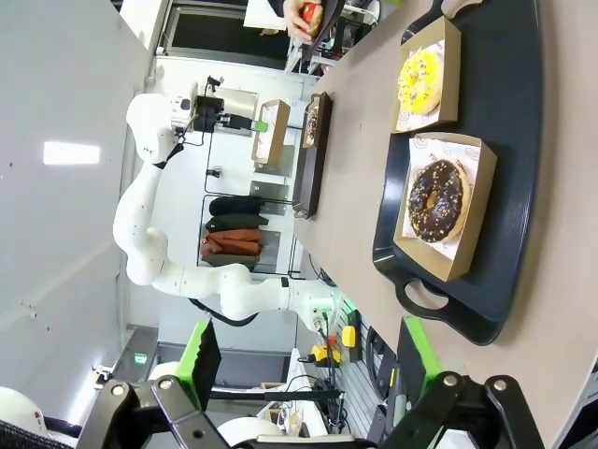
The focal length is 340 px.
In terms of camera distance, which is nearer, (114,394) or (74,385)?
(114,394)

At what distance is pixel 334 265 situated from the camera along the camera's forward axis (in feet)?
2.585

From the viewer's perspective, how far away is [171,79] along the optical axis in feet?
12.605

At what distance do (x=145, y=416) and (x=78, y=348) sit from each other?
3458 millimetres

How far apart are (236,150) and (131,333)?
2.880 meters

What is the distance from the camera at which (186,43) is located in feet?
12.500

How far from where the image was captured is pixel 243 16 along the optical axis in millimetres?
3876

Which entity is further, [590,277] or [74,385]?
[74,385]

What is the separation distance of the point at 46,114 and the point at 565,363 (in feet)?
9.043

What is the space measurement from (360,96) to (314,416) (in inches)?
39.22

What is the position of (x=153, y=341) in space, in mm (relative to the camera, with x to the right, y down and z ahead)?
(-2008, 1499, 4192)

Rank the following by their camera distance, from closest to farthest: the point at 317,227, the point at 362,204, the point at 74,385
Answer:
the point at 362,204
the point at 317,227
the point at 74,385

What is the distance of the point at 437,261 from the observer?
346 mm

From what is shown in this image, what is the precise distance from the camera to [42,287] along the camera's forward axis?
2.039 m

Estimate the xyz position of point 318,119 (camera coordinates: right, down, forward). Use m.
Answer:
(0.052, -0.324, 0.937)

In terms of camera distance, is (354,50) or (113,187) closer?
(354,50)

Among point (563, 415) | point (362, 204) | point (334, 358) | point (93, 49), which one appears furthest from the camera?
point (93, 49)

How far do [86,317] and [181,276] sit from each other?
2.585 metres

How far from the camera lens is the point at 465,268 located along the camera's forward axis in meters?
0.321

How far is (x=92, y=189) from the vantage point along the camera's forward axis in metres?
2.823

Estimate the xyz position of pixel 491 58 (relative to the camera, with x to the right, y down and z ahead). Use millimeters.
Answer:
(211, -192, 298)

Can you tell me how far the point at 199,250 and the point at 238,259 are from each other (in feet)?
1.784

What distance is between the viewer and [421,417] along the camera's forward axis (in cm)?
7.9
